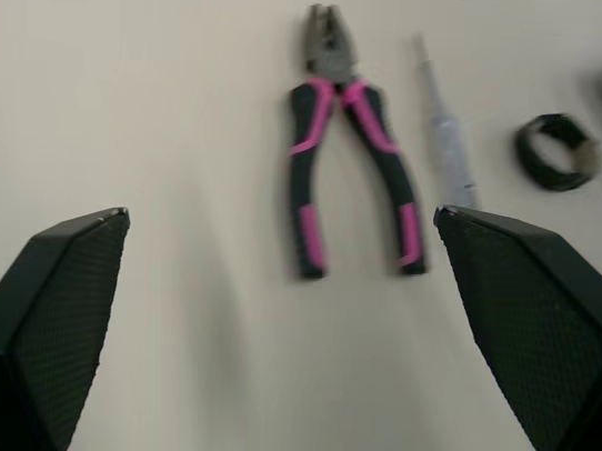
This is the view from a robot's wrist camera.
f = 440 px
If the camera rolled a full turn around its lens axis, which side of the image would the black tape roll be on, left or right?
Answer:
Right.
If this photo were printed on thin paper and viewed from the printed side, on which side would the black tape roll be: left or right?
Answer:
Right.
